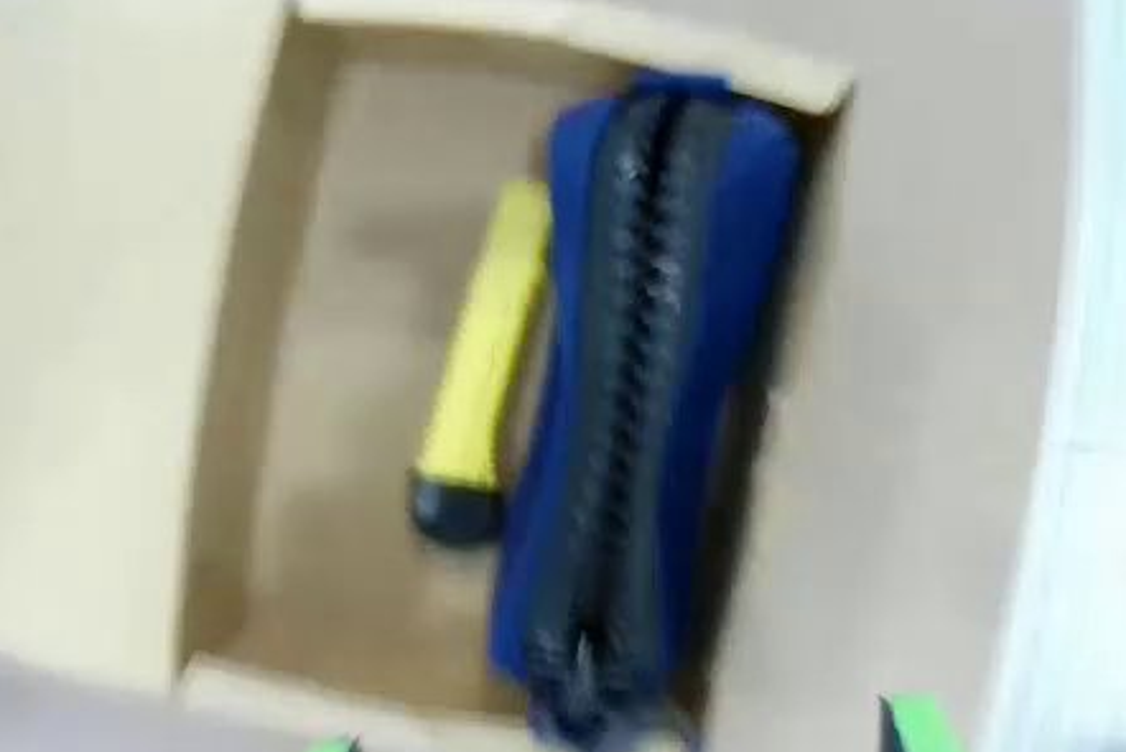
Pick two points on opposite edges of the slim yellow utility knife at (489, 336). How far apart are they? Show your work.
Physical size ~ 14.4 cm
Edges: (447, 544), (521, 179)
Size in the image = sqrt((521 - 447)**2 + (544 - 179)**2) = 372 px
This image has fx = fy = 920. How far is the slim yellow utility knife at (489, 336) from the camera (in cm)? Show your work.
Distance from the camera = focal length * physical size / size in the image = 920 * 14.4 / 372 = 35.6 cm
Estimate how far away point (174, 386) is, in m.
0.26
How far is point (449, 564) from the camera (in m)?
0.37
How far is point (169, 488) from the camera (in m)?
0.27
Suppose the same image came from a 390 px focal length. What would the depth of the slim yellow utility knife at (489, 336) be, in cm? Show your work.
Distance from the camera = focal length * physical size / size in the image = 390 * 14.4 / 372 = 15.1 cm
